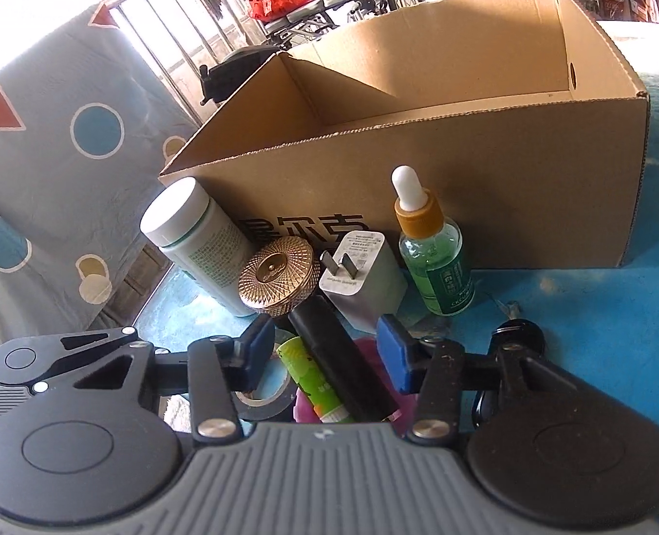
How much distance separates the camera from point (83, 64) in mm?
973

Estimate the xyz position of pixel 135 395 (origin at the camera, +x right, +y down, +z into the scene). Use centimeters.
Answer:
(-4.1, 2.8, 6.7)

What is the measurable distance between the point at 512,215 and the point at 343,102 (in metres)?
0.29

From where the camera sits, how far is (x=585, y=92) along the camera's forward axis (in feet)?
0.67

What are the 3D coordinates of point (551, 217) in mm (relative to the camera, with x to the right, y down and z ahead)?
(113, -23, 159)

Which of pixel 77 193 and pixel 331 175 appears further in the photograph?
pixel 77 193

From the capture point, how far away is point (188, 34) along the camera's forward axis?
1.40m

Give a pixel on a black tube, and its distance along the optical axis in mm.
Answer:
[344,367], 180 mm

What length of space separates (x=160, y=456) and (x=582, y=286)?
8.50 inches

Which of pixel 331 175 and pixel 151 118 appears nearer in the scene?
pixel 331 175

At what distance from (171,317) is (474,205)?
295 millimetres

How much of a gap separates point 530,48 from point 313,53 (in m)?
0.23

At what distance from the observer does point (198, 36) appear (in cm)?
141.4

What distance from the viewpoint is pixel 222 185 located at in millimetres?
235

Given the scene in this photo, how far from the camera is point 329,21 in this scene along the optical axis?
1420 mm

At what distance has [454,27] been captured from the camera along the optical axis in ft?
0.89

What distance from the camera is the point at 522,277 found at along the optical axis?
200 mm

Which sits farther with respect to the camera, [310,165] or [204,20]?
[204,20]
